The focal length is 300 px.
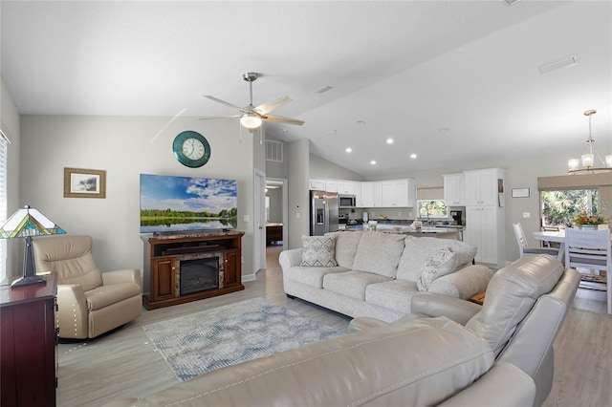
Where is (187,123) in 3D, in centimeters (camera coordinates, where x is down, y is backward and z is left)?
(-130, -484, 192)

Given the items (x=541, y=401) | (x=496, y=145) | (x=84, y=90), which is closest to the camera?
(x=541, y=401)

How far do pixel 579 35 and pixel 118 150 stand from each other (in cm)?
590

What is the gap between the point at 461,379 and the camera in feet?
2.17

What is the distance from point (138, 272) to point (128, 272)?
0.10 metres

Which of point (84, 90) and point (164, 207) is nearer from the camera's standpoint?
point (84, 90)

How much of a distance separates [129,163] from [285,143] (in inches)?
162

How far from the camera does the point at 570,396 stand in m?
2.06

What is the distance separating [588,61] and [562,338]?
10.6ft

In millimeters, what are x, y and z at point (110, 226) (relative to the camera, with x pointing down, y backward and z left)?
(333, -4223, 2776)

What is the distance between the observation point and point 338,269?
3.95 meters

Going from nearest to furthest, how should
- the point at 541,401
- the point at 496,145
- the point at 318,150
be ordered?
the point at 541,401
the point at 496,145
the point at 318,150

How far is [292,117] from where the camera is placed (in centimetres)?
602

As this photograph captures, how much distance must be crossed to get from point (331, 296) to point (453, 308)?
70.2 inches

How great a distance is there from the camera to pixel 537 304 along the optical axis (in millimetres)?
1309

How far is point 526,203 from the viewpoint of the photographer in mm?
6461

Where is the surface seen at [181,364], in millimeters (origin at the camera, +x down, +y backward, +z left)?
(1380, -2547, 1069)

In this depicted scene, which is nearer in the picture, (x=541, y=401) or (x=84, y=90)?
(x=541, y=401)

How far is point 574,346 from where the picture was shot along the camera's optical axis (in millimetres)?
2791

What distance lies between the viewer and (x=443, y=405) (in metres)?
0.59

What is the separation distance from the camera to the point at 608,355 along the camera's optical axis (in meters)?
2.59

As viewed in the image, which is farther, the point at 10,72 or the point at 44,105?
the point at 44,105

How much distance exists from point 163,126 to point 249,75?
1.93m
